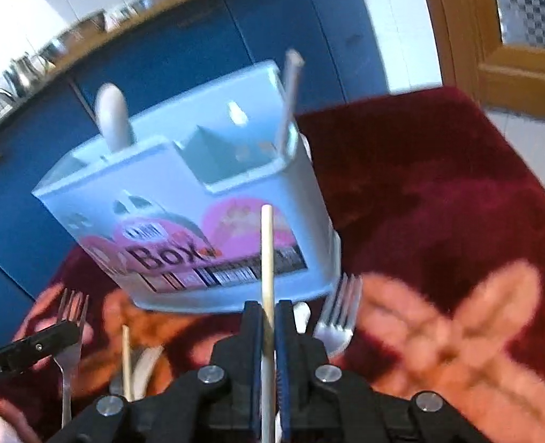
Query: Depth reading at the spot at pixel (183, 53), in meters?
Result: 0.732
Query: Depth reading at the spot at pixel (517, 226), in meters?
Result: 0.194
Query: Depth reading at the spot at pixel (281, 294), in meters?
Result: 0.225
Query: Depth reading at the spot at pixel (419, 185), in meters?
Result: 0.264
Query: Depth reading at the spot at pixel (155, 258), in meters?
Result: 0.213
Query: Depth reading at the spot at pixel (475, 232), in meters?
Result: 0.208
